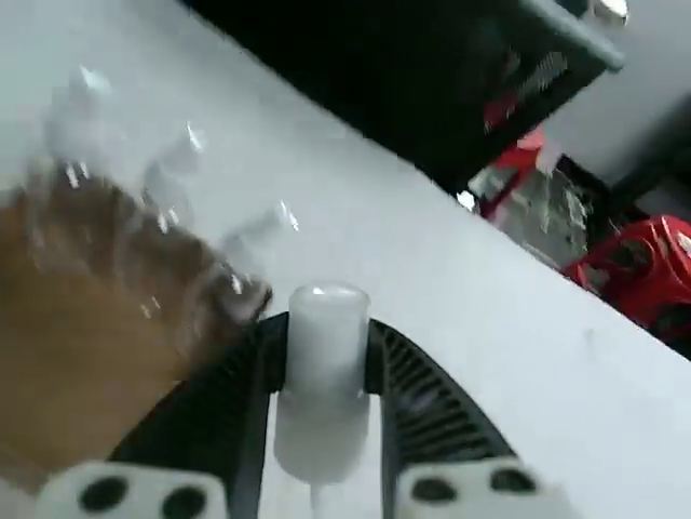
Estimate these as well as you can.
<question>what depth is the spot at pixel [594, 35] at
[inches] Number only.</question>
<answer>18</answer>
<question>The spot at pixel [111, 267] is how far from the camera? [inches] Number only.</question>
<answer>13</answer>
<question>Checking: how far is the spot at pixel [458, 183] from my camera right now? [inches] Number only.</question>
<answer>26</answer>
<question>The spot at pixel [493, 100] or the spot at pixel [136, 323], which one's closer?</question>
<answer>spot at pixel [136, 323]</answer>
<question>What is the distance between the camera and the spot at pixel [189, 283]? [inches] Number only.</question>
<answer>13</answer>
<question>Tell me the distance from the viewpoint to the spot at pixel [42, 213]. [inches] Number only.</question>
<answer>11</answer>
